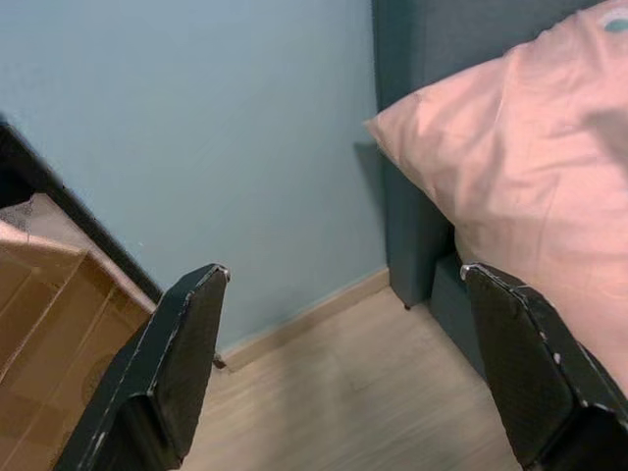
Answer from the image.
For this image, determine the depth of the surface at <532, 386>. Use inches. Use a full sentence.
The depth of the surface at <532, 386> is 3.0in.

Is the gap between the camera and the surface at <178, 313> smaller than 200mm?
yes

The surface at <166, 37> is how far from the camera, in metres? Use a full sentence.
Measured from the camera, the surface at <166, 37> is 0.396m away.

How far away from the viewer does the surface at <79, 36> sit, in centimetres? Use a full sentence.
The surface at <79, 36> sits 36.3cm from the camera.

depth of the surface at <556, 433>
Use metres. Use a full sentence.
The camera sees the surface at <556, 433> at a depth of 0.070m.

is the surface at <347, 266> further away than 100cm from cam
no

